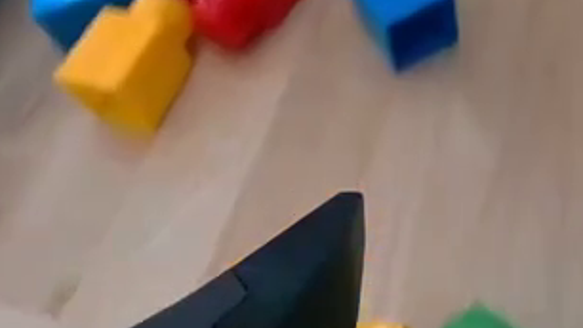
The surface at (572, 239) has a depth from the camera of 20 cm.
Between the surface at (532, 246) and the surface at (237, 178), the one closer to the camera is the surface at (532, 246).
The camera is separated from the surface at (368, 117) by 25 cm.
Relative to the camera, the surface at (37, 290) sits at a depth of 26 cm.
